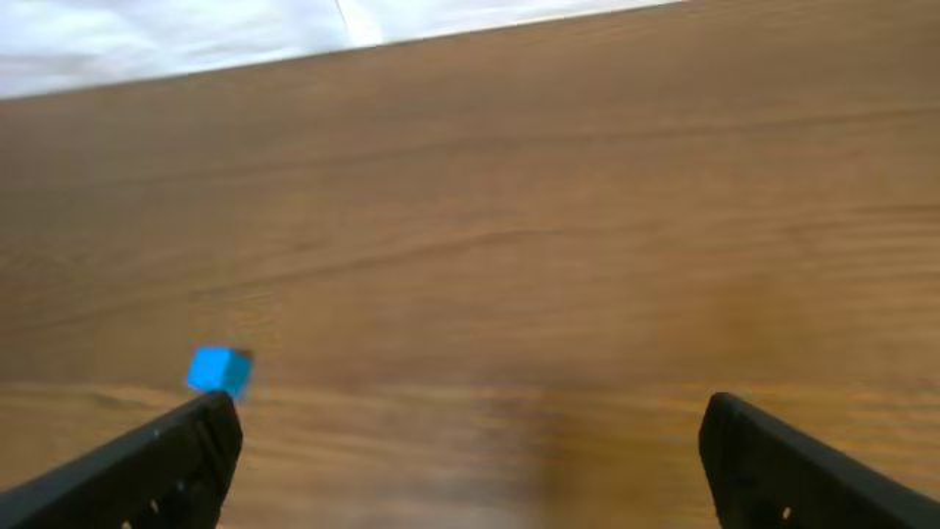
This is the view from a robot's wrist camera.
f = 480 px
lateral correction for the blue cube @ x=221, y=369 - left
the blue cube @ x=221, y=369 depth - 32 centimetres
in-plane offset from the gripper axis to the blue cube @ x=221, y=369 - 17 centimetres to the left, 14 centimetres down
